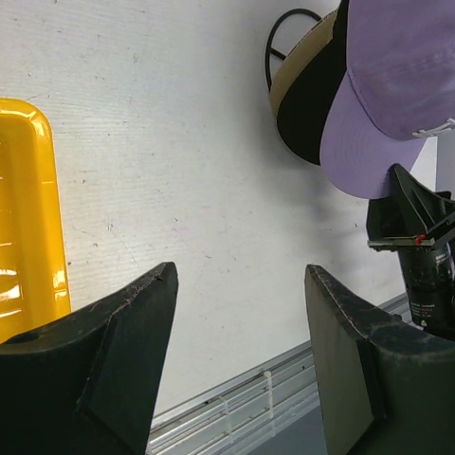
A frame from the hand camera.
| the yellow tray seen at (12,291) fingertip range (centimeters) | 22.9 |
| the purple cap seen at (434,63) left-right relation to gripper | right |
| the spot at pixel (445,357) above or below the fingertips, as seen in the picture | below |
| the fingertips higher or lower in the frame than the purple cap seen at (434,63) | lower |
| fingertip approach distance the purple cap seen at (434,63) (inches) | 7.8 |
